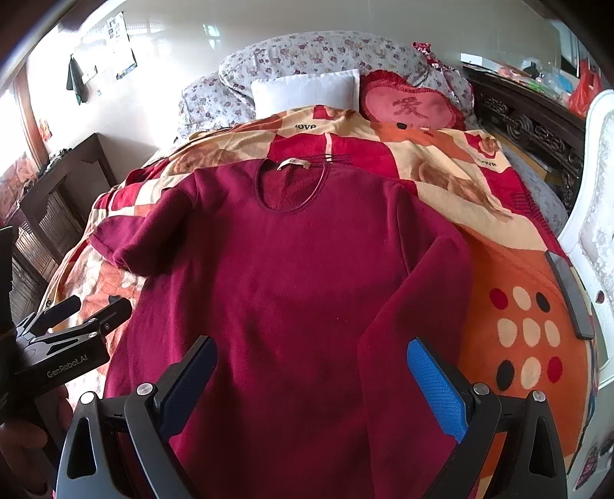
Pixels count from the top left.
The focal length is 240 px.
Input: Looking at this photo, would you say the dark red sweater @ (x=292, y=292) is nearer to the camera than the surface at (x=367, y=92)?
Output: Yep.
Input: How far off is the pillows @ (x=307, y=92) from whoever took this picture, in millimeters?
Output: 647mm.
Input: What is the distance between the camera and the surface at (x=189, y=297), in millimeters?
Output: 243mm.
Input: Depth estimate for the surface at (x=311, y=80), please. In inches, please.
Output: 25.5in.
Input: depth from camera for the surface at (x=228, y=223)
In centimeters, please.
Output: 30.8cm.
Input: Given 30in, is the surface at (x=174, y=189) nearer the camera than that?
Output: Yep.
